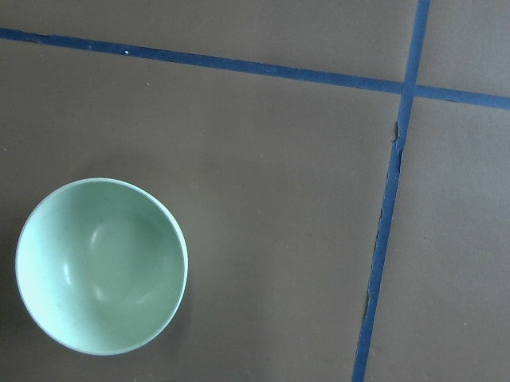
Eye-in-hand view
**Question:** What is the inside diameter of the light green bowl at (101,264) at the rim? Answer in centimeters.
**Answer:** approx. 12.7 cm

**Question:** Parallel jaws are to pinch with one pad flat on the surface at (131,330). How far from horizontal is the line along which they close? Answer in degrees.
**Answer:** approx. 25 degrees

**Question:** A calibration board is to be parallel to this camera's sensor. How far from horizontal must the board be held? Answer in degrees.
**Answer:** approx. 4 degrees

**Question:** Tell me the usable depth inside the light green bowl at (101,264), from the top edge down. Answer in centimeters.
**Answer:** approx. 4.4 cm

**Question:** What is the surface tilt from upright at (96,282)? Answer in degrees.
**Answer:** approx. 72 degrees

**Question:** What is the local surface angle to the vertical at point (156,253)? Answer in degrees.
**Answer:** approx. 85 degrees

